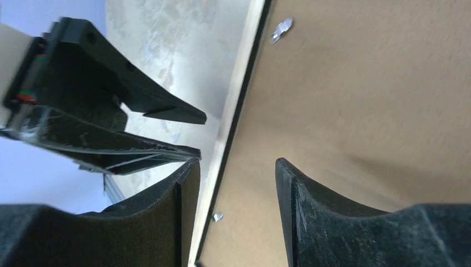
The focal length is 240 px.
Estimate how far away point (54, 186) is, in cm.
61.1
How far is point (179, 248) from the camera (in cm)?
9.7
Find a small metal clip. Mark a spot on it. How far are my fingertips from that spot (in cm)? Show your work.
Where the fingertips would meet: pixel (237, 162), depth: about 15.0 cm
Small metal clip: pixel (285, 25), depth: about 17.7 cm
Ahead = object depth - fingertip depth = 17.7 - 15.0 = 2.7 cm
Right of the fingertips: about 3.5 cm
Down from the fingertips: about -9.8 cm
Distance = sqrt(ahead^2 + right^2 + down^2) = sqrt(2.7^2 + 3.5^2 + (-9.8)^2) = 10.8 cm
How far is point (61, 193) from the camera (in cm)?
63.0
